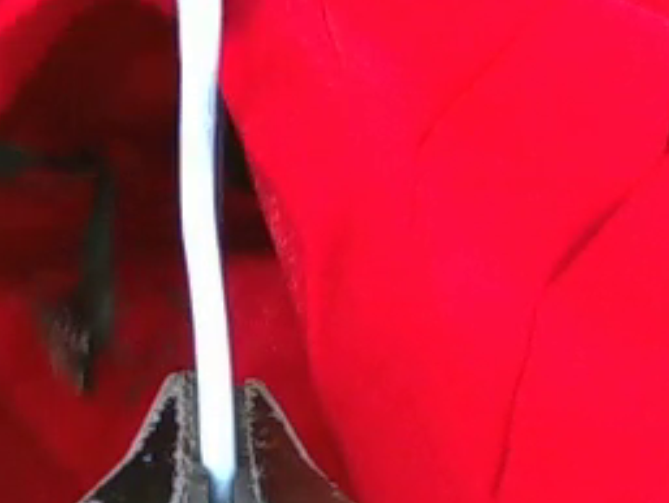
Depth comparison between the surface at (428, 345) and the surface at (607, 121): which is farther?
The surface at (607, 121)

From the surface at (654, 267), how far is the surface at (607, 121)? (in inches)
1.7 in

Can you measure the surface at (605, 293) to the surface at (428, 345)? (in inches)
2.4 in

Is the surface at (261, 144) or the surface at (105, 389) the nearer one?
The surface at (261, 144)

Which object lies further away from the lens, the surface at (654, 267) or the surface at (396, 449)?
The surface at (654, 267)

